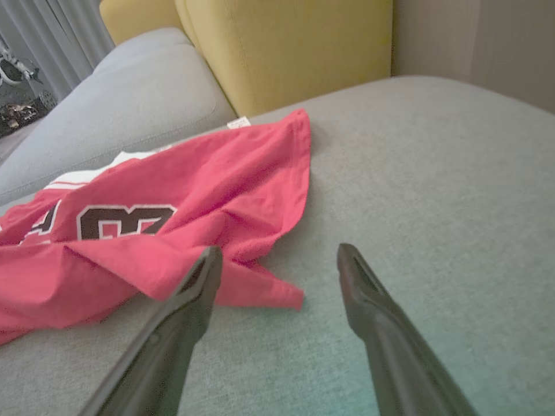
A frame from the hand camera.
Give me the depth of the spot at (389, 200). Use m.
0.211

Estimate the distance from the camera to the spot at (299, 144). Use m.
0.268

In the actual world, the spot at (389, 200) is how far from the spot at (100, 49) in m?
3.779

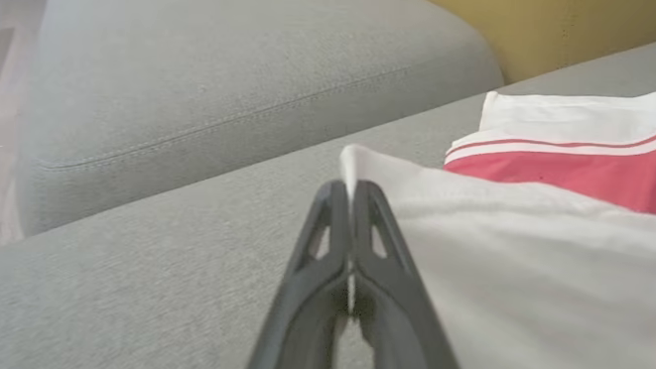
Give me the depth of the spot at (293, 139). Use m.
0.492

Estimate the distance from the camera to the spot at (406, 50). Use m.
0.538

In the actual world, the spot at (217, 11) is how far from the spot at (293, 139) in m?
0.247

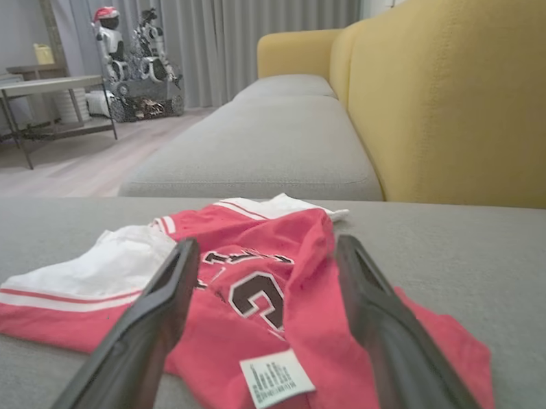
Give me the depth of the spot at (327, 109). Use m.
1.210

Estimate the distance from the camera to the spot at (326, 183). Use m.
0.648

In the actual world, the spot at (523, 5) is how far from the spot at (327, 109) in m?
0.767

